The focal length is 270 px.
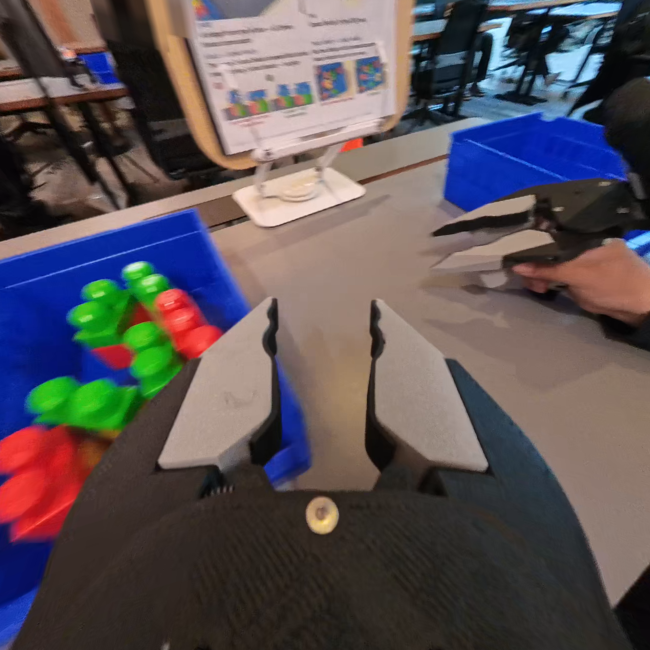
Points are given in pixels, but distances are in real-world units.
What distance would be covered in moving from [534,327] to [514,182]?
213 millimetres

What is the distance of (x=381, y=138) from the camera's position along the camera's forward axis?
111.02 inches

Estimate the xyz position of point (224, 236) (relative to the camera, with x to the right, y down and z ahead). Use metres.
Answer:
(-0.168, -0.148, 0.459)

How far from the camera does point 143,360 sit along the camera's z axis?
8.50 inches

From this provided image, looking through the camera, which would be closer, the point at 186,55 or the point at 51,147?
the point at 186,55

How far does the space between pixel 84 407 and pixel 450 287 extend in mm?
394

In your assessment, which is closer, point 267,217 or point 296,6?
point 296,6

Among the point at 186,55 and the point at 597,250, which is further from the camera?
the point at 186,55

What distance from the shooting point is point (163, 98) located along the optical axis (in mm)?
1411

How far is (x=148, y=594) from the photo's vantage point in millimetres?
41

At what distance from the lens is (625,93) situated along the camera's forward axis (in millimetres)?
186

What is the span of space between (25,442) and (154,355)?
88 millimetres

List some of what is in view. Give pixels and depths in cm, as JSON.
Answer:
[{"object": "grey table", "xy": [351, 274], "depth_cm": 38.8}, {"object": "white stand", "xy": [299, 197], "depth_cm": 51.9}, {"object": "instruction sheet", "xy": [291, 70], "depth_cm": 33.9}, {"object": "blue bin", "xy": [147, 253], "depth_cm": 32.0}]

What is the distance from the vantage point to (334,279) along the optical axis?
15.08 inches

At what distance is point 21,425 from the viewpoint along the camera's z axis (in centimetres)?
22.4

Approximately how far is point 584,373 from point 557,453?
100 millimetres

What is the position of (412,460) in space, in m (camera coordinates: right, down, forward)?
(0.021, 0.032, 0.064)

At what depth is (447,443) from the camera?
0.066 metres
